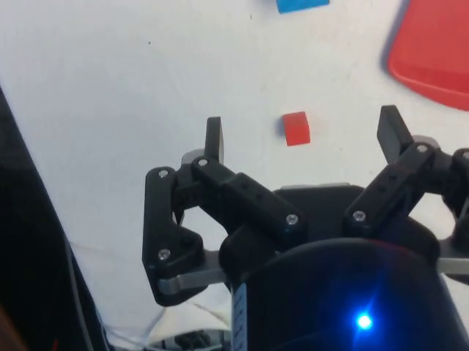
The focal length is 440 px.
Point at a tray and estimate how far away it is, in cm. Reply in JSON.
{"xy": [437, 44], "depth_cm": 49.6}
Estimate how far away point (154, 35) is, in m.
0.485
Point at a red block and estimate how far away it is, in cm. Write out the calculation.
Position in the image: (296, 129)
Edge pixels: (294, 112), (299, 145)
Span in pixels = sqrt((299 - 294)^2 + (145 - 112)^2) = 33 px
Real span ≈ 4.1 cm
Distance from the camera = focal length * real span / span in pixels = 440 * 4.1 / 33 = 54.7 cm
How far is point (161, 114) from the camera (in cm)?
55.0
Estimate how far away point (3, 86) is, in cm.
51.9
